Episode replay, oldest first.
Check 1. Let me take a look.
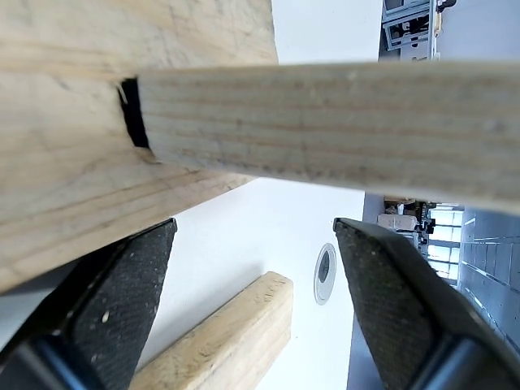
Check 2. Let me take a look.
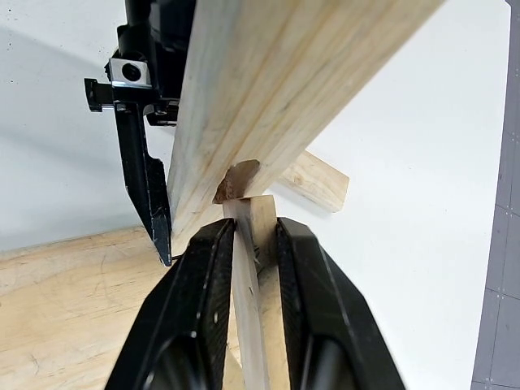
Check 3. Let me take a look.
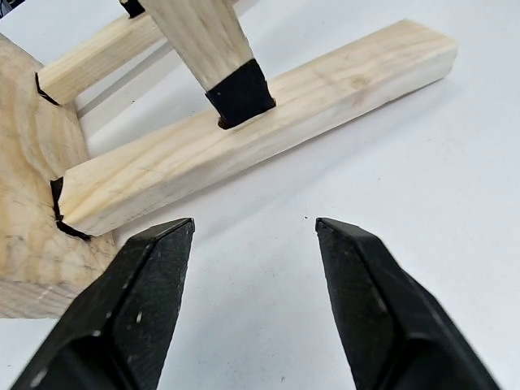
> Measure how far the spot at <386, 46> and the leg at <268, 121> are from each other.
Around 81 millimetres, point to point.
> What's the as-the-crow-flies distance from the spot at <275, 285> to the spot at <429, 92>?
Approximately 142 millimetres.
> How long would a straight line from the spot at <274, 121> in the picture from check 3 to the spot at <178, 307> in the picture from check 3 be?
About 97 millimetres.
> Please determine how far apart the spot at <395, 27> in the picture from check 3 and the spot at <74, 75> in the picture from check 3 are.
Somewhere around 233 millimetres.
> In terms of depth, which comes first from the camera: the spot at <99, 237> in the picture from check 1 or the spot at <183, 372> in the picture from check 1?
The spot at <99, 237> in the picture from check 1, I think.
